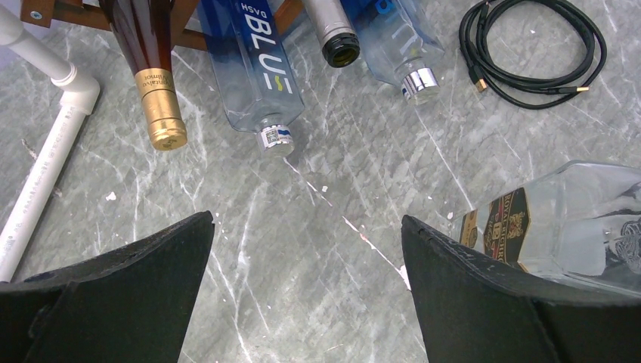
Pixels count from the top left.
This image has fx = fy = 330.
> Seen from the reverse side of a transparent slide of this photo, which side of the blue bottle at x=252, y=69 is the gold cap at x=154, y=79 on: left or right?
right
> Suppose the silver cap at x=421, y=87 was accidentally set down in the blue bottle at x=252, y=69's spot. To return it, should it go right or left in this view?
right
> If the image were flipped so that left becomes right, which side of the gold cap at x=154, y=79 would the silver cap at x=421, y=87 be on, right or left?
left
